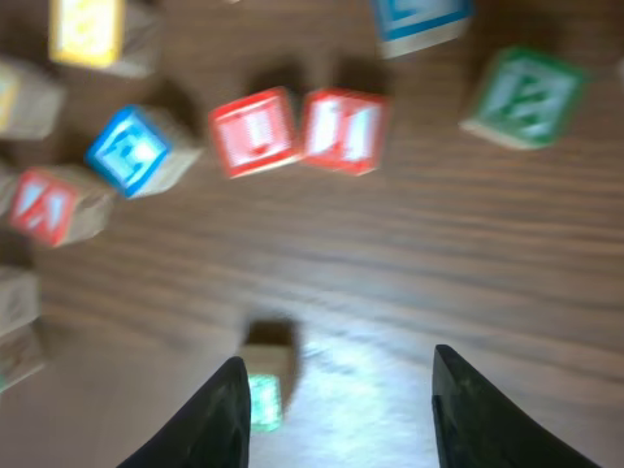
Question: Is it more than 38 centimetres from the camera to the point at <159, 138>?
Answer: No.

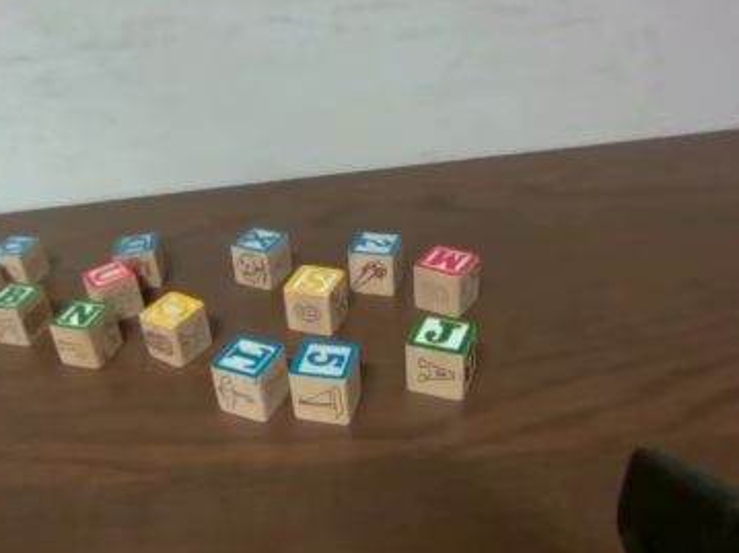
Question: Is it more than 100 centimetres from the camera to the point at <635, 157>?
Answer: No.

